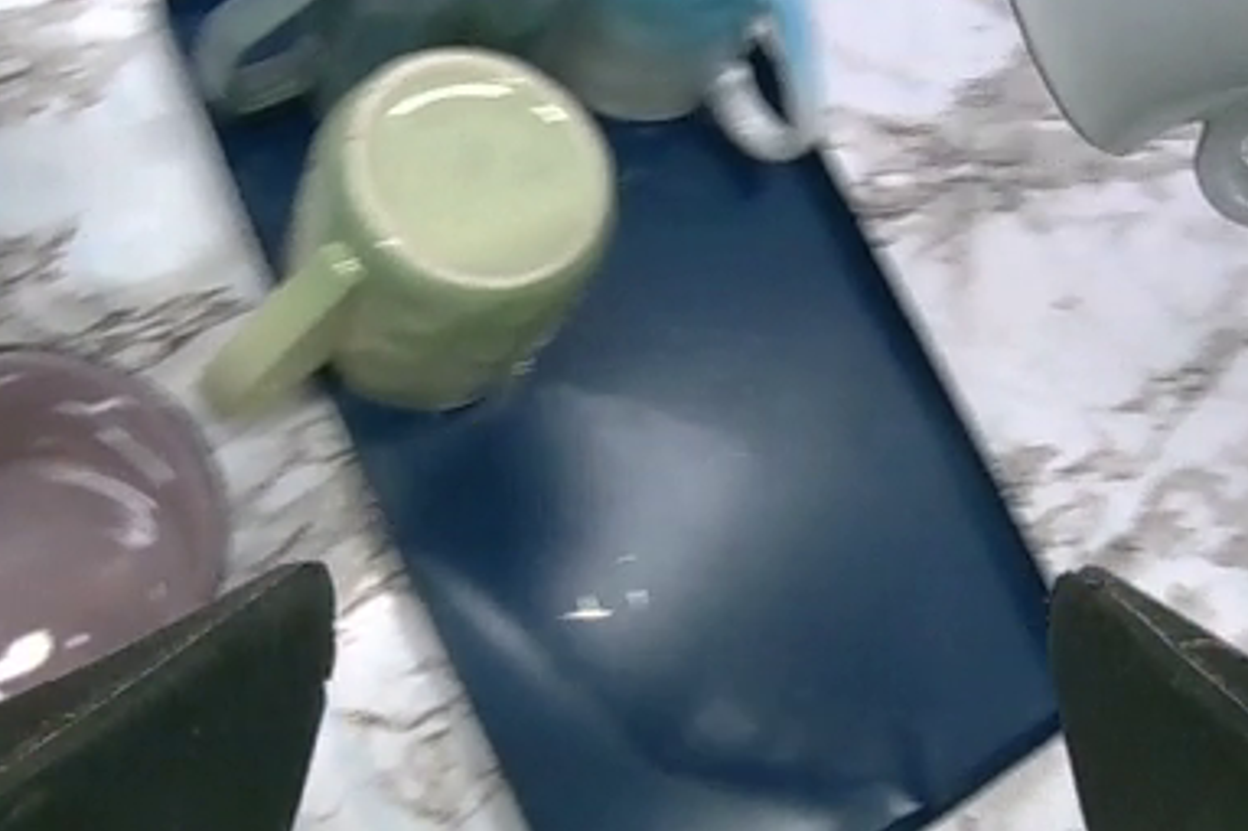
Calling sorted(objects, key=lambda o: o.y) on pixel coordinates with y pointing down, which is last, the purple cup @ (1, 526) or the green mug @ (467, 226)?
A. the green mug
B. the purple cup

B.

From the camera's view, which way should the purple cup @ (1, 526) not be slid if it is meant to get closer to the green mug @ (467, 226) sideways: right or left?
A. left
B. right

A.

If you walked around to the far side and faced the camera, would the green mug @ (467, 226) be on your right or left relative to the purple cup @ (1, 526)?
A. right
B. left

B.

